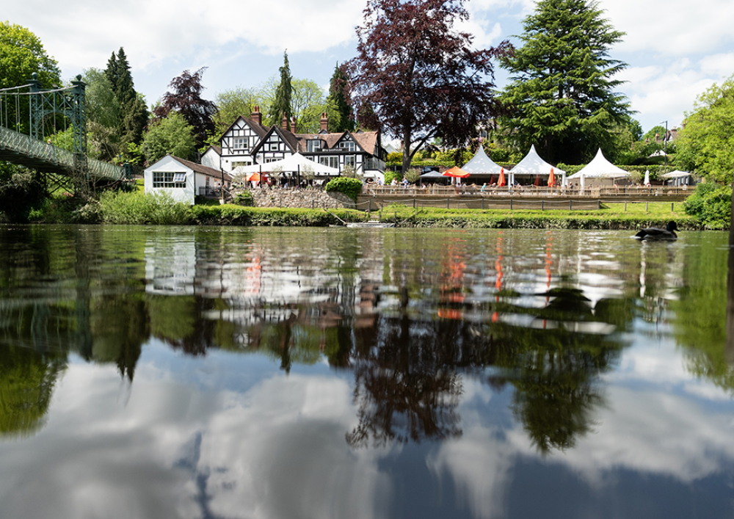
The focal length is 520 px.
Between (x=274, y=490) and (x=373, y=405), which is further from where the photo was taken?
(x=373, y=405)

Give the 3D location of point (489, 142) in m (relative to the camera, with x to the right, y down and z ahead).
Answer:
(17.18, -16.51, 72.75)

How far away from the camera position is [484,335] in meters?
3.83

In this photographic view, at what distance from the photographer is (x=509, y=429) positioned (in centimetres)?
217

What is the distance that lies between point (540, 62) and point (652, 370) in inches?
2613

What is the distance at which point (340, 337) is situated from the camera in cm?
377

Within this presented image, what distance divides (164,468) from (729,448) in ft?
7.14

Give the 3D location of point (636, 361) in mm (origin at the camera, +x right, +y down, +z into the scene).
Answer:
(1655, 626, 3176)

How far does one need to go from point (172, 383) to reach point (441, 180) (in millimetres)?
59146

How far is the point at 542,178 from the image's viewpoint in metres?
54.2

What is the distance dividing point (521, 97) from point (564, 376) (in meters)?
63.4

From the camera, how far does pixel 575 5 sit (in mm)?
60000

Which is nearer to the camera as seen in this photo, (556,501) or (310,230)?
(556,501)

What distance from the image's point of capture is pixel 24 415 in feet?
7.57

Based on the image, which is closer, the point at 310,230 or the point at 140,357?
the point at 140,357

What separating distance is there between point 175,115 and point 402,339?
70181 millimetres

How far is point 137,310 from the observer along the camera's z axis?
4734 millimetres

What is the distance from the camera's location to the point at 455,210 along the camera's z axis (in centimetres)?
3872

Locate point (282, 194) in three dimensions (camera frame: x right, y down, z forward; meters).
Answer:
(-7.27, -5.54, 44.38)

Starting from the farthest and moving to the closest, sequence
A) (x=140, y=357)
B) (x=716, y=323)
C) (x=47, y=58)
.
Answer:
1. (x=47, y=58)
2. (x=716, y=323)
3. (x=140, y=357)

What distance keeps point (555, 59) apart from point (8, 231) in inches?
2293

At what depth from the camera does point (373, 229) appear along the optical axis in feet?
99.0

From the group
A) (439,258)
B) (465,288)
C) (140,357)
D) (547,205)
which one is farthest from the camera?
(547,205)
